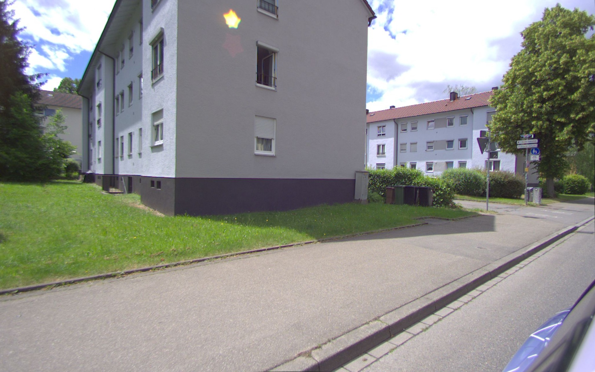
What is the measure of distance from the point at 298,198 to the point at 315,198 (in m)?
0.98

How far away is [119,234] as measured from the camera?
20.6 ft

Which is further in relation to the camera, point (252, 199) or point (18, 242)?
point (252, 199)

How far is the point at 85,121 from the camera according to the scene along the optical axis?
3157 cm

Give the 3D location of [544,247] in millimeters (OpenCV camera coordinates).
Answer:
(5965, 1480, 7307)

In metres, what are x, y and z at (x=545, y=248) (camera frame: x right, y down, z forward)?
(5.87, 1.48, 7.18)

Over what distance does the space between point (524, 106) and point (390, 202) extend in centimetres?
2070

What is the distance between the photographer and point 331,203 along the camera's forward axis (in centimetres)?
1405

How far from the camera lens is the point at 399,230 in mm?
8176

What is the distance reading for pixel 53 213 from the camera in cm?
891

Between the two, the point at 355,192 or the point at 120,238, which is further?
the point at 355,192

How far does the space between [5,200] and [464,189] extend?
25.0 meters

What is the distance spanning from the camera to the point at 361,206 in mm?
12933

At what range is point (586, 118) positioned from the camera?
23809mm

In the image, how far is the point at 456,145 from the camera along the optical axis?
120 feet

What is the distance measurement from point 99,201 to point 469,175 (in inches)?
882

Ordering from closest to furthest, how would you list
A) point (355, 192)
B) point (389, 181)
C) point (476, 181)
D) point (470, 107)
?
point (355, 192), point (389, 181), point (476, 181), point (470, 107)

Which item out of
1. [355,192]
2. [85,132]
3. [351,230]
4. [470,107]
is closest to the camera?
[351,230]

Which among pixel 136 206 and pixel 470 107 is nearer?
pixel 136 206

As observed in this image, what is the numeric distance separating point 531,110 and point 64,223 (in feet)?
106

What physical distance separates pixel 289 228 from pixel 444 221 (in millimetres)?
5923

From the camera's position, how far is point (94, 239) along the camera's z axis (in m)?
5.78

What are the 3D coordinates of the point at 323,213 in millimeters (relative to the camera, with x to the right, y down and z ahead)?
(1063, 1062, 10854)
